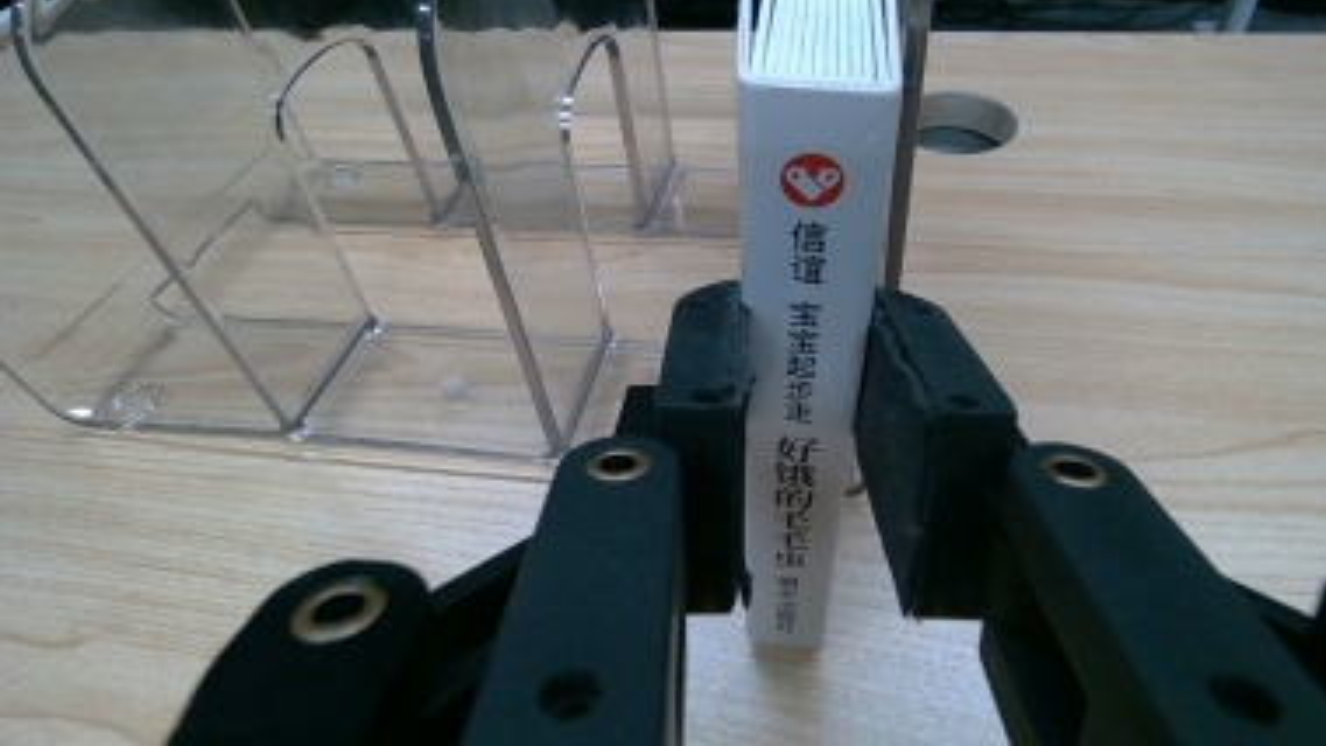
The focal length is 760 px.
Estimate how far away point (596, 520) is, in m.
0.064
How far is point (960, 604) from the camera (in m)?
0.081
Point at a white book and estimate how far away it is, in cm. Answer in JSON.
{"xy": [795, 141], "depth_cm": 7.6}
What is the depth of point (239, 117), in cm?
18.7
